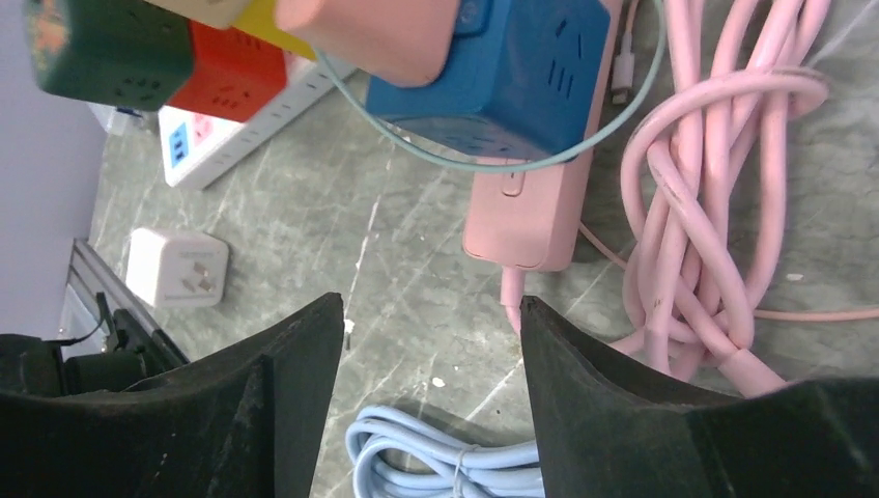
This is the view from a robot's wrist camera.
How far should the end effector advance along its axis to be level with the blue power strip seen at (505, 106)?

approx. 3.5 centimetres

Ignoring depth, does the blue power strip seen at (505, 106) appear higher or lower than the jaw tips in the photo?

higher

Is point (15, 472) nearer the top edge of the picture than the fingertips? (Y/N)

N

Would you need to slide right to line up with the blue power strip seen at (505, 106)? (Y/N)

Y

